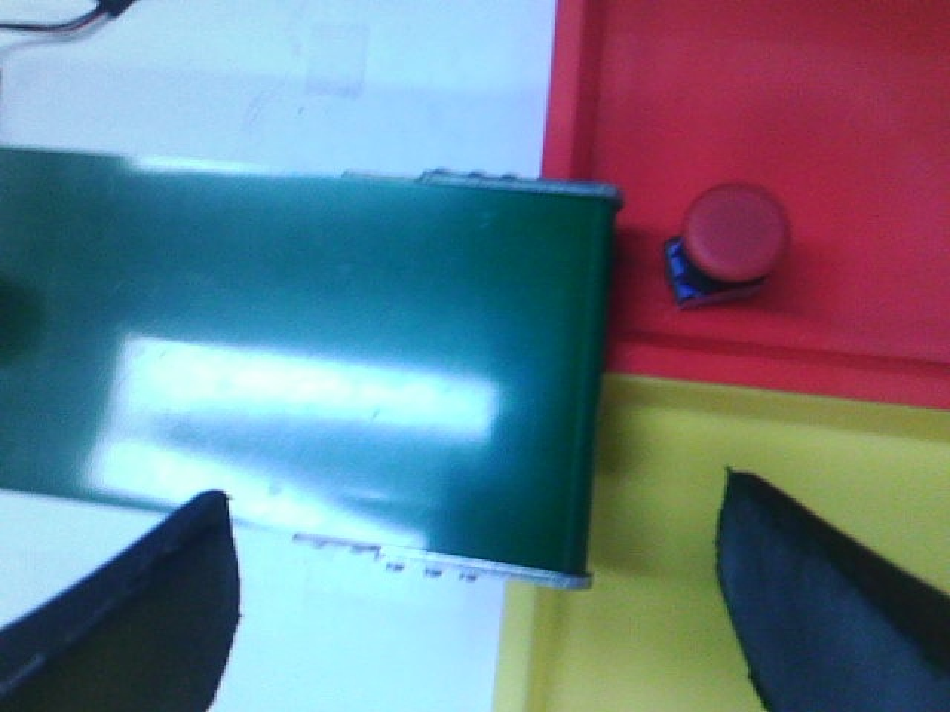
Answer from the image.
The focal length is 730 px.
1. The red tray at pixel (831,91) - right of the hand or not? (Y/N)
Y
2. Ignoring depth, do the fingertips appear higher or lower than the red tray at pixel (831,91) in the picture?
lower
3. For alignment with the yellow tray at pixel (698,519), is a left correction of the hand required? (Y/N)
N
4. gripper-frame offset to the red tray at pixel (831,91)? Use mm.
right by 167 mm, up by 58 mm, forward by 274 mm
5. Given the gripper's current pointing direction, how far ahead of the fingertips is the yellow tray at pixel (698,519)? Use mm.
186 mm
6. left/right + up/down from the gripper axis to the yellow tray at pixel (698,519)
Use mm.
right by 99 mm, down by 123 mm
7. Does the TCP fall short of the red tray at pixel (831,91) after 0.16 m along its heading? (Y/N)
Y
